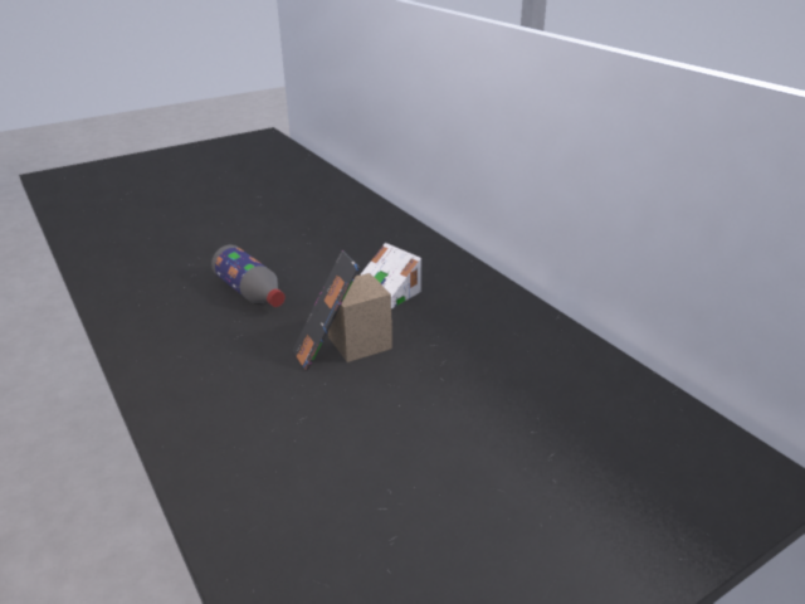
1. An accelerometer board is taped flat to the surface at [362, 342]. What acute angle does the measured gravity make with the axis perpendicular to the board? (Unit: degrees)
90
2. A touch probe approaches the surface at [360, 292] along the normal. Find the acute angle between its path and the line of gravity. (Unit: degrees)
0
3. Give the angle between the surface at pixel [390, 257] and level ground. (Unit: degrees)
31
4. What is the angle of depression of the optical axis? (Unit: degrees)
32
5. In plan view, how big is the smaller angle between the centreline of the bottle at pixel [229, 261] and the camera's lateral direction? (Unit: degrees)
50
